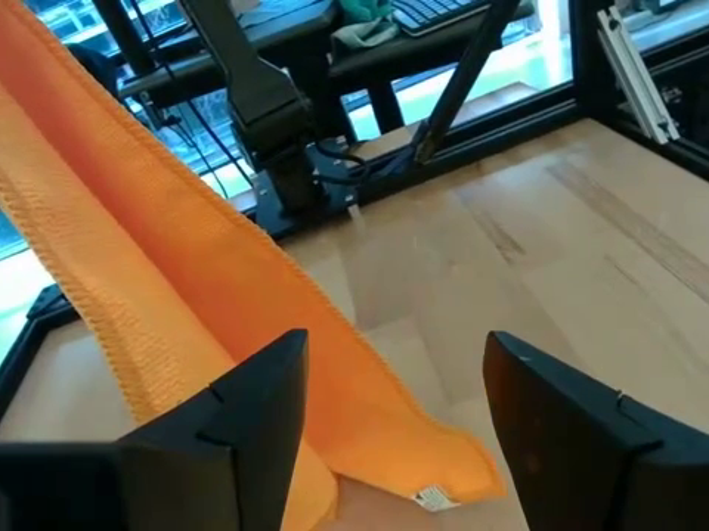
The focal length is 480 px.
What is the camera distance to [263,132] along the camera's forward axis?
49.6 cm

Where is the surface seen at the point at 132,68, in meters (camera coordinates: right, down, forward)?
(-0.455, -0.403, 0.979)

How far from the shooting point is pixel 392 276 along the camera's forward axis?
1.491ft

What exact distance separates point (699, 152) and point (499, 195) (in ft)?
0.597

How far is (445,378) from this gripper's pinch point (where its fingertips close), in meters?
0.249

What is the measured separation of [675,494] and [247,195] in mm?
666

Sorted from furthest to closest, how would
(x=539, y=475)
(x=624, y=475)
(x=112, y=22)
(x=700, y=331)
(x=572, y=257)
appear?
(x=112, y=22), (x=572, y=257), (x=700, y=331), (x=539, y=475), (x=624, y=475)

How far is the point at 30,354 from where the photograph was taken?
55.9 centimetres

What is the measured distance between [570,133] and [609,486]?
56.0cm

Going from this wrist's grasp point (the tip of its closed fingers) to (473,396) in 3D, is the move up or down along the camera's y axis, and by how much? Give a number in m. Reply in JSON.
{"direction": "down", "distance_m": 0.069}

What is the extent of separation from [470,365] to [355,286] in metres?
0.152

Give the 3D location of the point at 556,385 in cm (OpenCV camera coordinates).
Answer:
(3.2, 1.9, 7.5)

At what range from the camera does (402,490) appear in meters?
0.269

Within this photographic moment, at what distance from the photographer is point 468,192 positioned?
1.708 feet

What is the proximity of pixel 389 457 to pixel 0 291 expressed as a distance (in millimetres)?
3478

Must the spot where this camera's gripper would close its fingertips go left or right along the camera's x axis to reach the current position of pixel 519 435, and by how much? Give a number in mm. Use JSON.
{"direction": "right", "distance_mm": 19}

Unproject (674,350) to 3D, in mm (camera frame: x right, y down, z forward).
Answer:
(205, 54, 301)

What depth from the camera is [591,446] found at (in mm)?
65

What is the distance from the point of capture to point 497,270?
1.352 feet

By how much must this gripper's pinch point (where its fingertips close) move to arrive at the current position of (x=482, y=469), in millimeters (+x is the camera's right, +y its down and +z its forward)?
(60, 93, 153)

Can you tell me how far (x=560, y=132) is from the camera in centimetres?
55.3

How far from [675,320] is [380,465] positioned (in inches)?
8.72

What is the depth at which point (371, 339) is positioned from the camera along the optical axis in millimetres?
399

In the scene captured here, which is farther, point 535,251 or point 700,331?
point 535,251

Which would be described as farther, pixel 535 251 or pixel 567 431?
pixel 535 251

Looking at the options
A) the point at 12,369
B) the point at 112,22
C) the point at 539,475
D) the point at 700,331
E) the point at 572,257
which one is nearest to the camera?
the point at 539,475
